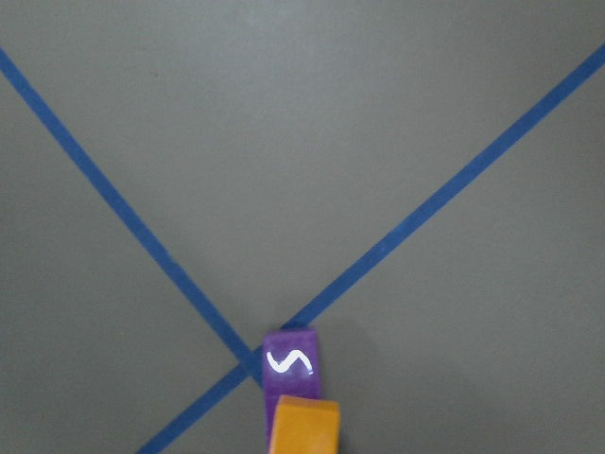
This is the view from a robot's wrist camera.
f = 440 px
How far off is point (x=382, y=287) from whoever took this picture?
About 0.273m.
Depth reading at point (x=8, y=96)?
About 0.298m.
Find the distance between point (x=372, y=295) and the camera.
About 0.273m.
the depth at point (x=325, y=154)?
About 0.283m.
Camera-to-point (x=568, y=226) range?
About 0.271m.
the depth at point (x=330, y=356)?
About 0.270m.
